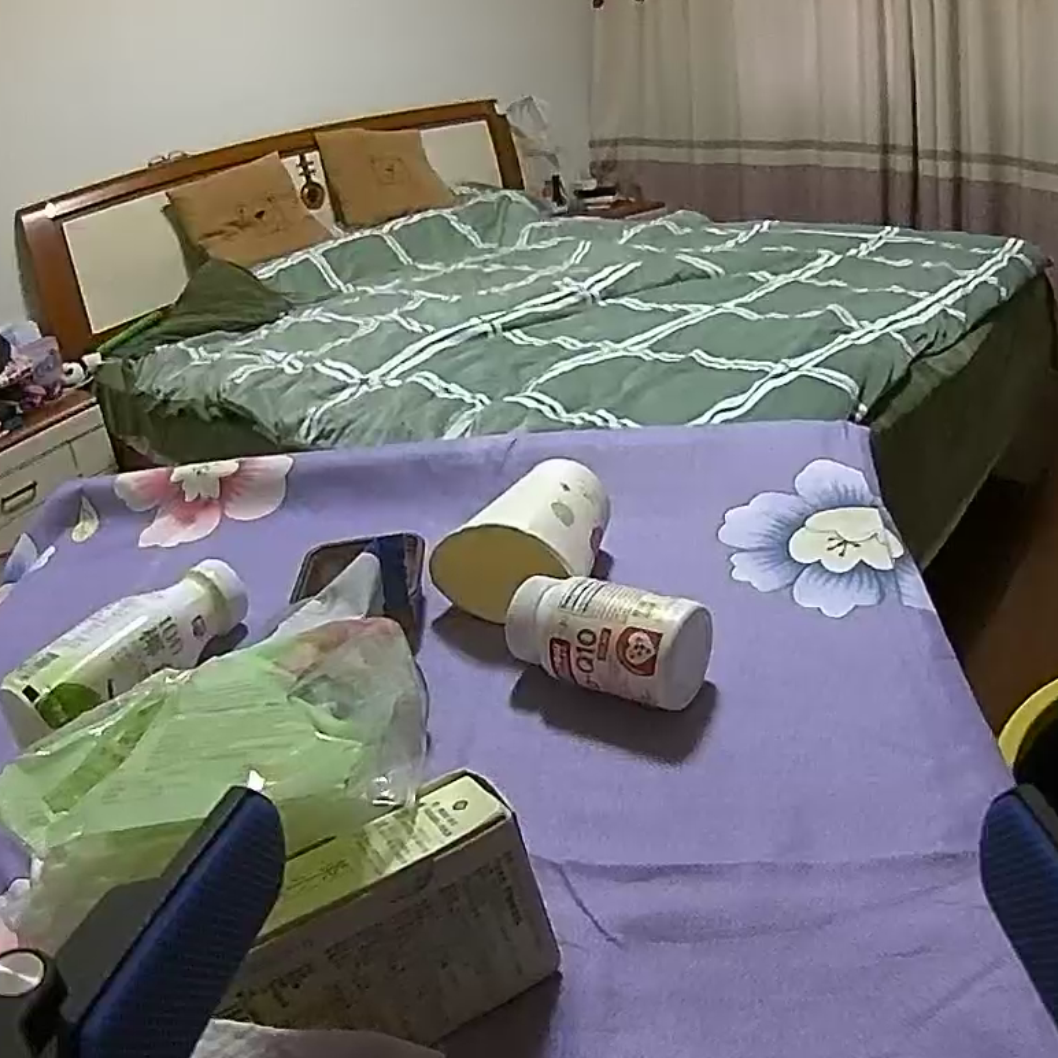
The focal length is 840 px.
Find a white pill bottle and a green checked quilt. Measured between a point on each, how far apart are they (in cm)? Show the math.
White pill bottle: at (618, 639), depth ≈ 35.0 cm
Green checked quilt: at (488, 311), depth ≈ 165.5 cm
Offset across the image ≈ 61.1 cm
Depth offset = 165.5 - 35.0 = 130.5 cm
Distance = √(offset across the image² + depth offset²) = √(61.1² + 130.5²) = 144.1 cm
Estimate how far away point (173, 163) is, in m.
2.12
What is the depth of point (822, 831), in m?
0.30
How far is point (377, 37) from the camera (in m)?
2.55
